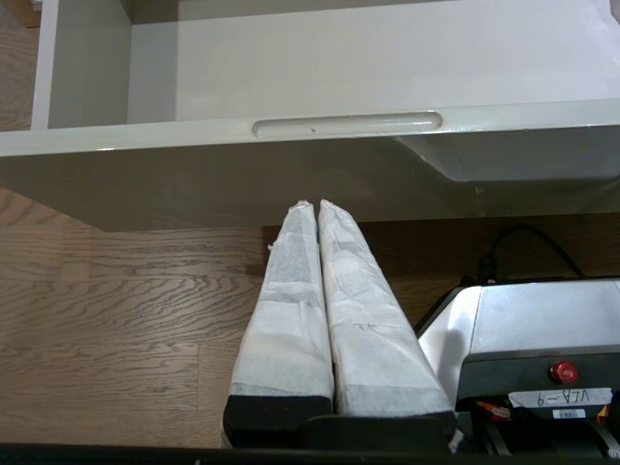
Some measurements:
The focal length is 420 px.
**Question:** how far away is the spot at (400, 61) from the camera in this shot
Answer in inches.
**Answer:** 20.3

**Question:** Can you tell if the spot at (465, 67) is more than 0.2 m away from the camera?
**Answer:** Yes.

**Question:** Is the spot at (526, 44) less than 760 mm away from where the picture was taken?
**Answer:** Yes.

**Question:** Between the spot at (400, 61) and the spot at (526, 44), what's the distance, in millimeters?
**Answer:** 152

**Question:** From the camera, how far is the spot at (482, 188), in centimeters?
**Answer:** 38.6

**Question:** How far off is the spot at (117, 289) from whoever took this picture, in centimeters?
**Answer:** 82.4

